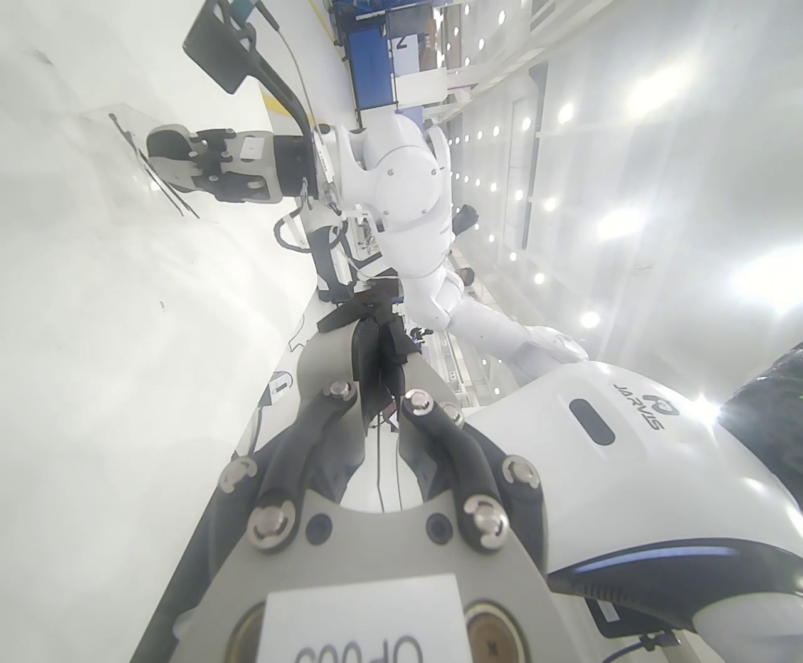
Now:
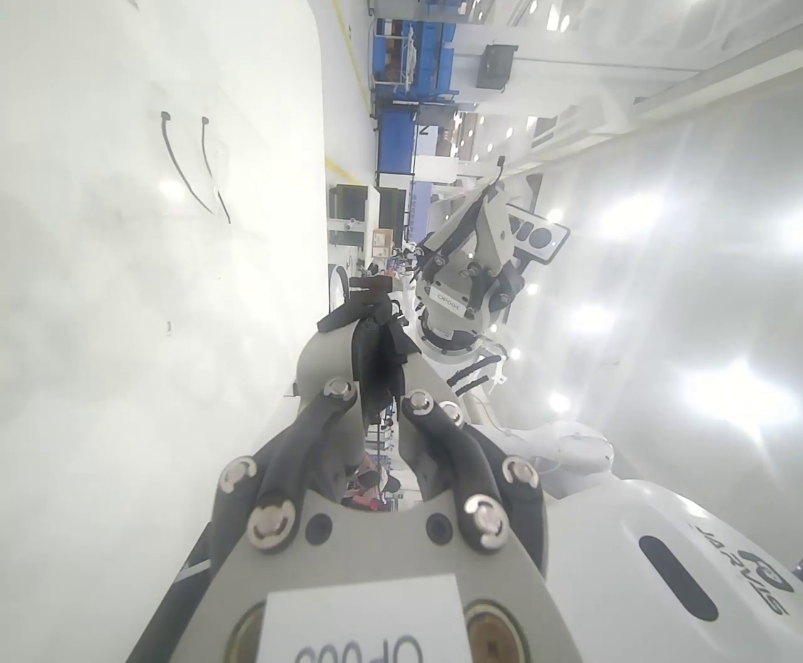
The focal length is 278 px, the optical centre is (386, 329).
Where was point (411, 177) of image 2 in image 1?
[395, 106]
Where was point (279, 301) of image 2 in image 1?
[259, 272]
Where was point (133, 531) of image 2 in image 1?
[182, 440]
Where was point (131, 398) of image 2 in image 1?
[152, 357]
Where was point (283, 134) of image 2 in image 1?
[220, 116]
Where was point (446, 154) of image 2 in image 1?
[432, 66]
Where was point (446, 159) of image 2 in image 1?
[432, 73]
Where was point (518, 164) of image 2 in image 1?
[517, 56]
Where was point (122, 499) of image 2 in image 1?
[167, 420]
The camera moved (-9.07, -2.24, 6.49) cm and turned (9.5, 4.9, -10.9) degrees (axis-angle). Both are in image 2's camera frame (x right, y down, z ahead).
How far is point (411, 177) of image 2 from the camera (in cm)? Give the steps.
Same point in image 1: (395, 106)
Lens distortion: small
Without the rotation = (395, 106) rotated by (-9.5, -4.9, 10.9) degrees = (405, 177)
Disparity in x = 405 - 411 = -6 px, too small to triangulate
Depth by eye: about 557.7 cm
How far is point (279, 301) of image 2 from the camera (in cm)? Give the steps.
Same point in image 1: (259, 272)
Lens distortion: small
Without the rotation = (259, 272) rotated by (-9.5, -4.9, 10.9) degrees = (242, 292)
Disparity in x = 242 - 279 = -37 px
Pixels from centre = 242 - 386 = -144 px
Depth = (focal length * move right - pixels from centre * move ahead) / disparity = (278 * (-9.07) - (-144) * 6.49) / (-37) = (-2521.46 - (-934.56)) / (-37) = -1586.9 / (-37) = 42.9 cm
